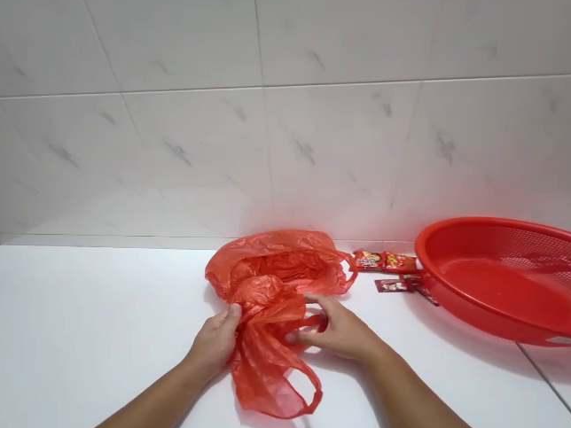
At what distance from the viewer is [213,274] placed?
470 millimetres

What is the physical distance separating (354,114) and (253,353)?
51.4cm

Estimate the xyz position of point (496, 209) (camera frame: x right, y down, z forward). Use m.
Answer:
(0.443, -0.009, 0.590)

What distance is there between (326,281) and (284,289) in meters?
0.201

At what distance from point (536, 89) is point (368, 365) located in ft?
1.916

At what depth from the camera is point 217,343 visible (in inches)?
14.07

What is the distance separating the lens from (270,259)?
588mm

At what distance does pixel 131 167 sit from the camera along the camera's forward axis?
0.613 meters

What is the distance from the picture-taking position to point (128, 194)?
65.8 centimetres

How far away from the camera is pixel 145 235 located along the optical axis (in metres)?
0.732

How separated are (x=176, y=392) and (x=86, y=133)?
0.623 metres

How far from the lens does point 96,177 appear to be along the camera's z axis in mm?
643

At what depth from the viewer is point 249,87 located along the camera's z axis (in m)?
0.499

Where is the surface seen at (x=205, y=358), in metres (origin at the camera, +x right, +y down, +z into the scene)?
(-0.105, 0.252, 0.340)

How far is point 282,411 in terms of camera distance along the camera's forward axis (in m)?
0.274

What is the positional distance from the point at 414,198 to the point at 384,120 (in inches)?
8.52

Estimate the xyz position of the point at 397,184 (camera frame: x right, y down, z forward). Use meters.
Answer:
(0.226, -0.074, 0.576)

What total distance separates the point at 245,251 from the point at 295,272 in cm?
13.3
